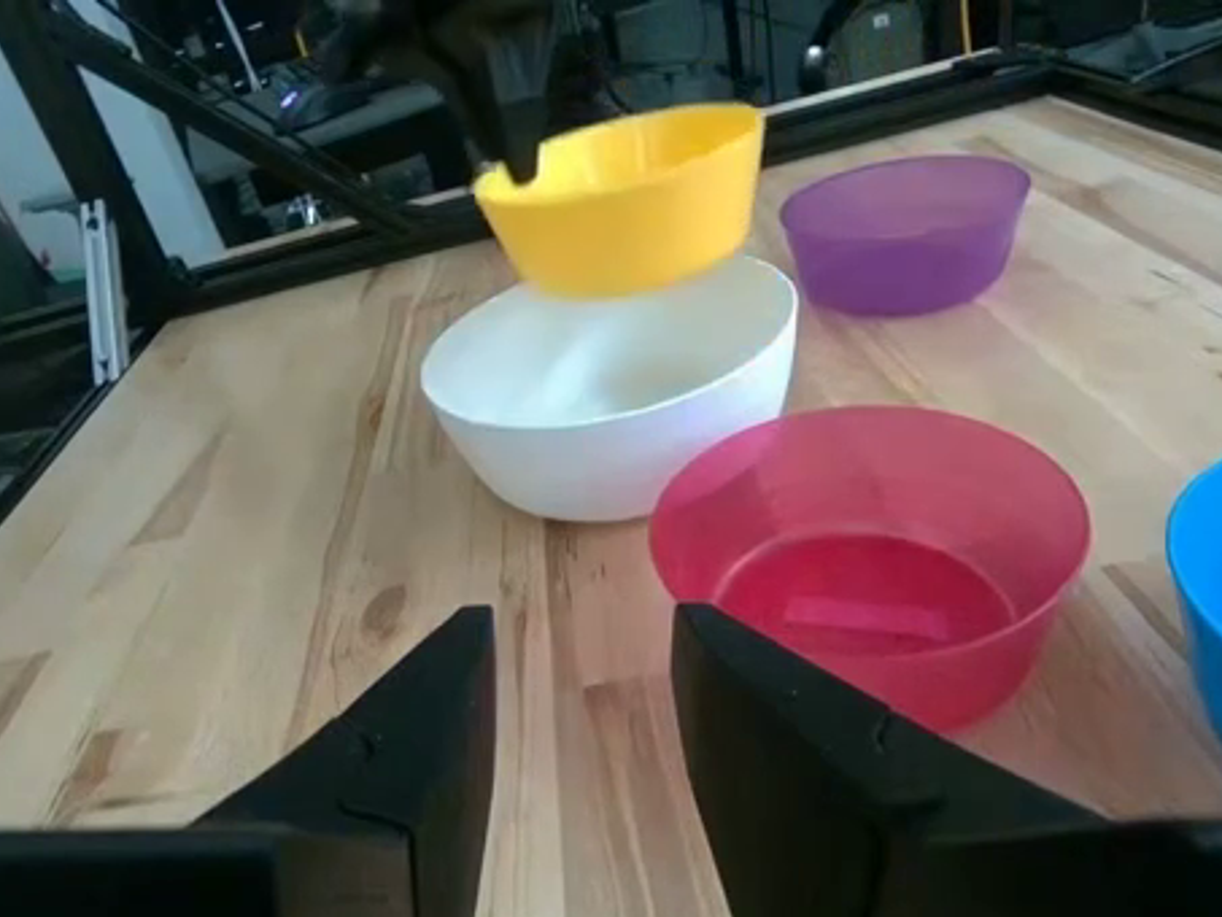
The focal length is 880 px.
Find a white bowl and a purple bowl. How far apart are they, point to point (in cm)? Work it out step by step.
White bowl: pixel (584, 389), depth ≈ 43.0 cm
Purple bowl: pixel (923, 268), depth ≈ 40.9 cm
Offset across the image ≈ 16.7 cm
Depth offset = 43.0 - 40.9 = 2.1 cm
Distance = sqrt(offset across the image^2 + depth offset^2) = sqrt(16.7^2 + 2.1^2) = 16.8 cm
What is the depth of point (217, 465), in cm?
48.6
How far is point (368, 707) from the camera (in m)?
0.075
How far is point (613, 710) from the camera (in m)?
0.272
